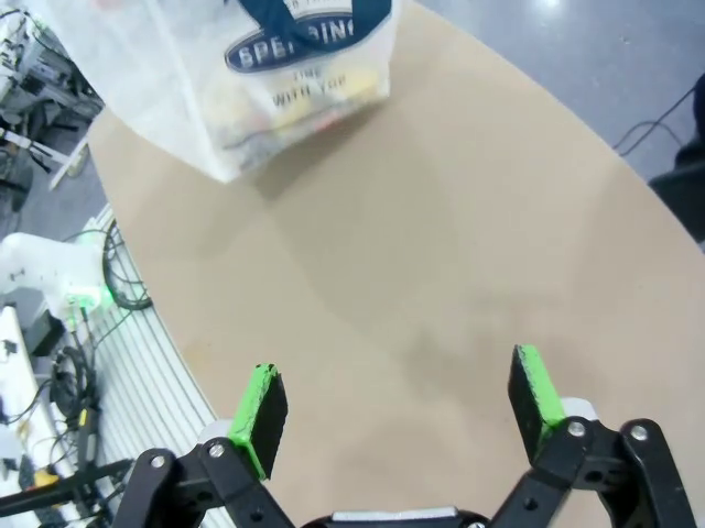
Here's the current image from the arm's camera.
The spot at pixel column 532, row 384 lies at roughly 0.100 m from the camera.
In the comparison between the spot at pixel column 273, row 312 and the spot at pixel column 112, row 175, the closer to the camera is the spot at pixel column 273, row 312.
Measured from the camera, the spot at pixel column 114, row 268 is 0.729 m away.
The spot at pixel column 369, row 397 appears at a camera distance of 0.432 m.
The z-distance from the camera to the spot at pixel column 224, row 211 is 0.519 m.
